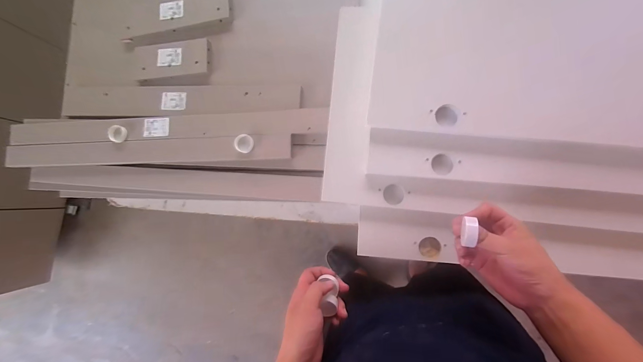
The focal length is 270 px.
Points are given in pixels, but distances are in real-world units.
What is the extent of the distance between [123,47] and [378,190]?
0.690 metres

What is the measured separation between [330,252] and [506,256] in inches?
37.50

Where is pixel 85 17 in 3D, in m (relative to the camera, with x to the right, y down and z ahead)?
(-0.574, -0.396, 0.665)

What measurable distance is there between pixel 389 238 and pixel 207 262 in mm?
1078

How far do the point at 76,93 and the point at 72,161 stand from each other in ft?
0.573

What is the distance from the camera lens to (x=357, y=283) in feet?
2.332

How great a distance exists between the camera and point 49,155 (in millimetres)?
652

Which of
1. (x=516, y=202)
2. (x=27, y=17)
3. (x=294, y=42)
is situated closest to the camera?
(x=516, y=202)

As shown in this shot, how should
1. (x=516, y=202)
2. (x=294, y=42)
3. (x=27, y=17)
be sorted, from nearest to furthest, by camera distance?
(x=516, y=202), (x=294, y=42), (x=27, y=17)

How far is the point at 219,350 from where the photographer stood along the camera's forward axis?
4.164 ft

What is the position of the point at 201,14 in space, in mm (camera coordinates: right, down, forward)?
(-275, -382, 629)

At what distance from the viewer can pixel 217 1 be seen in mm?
621

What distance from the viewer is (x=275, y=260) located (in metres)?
1.337

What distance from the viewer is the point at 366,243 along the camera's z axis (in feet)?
1.549

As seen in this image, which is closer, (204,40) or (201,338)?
(204,40)

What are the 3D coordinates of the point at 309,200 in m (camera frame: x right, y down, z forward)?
(-0.027, 0.043, 0.602)

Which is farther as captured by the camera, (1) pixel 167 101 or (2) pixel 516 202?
(1) pixel 167 101

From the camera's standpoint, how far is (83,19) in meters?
0.670

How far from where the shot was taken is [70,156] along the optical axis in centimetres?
65.3

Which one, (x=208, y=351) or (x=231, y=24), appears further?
(x=208, y=351)

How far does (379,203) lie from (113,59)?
27.67 inches

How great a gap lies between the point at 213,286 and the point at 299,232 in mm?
475

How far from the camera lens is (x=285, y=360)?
335mm
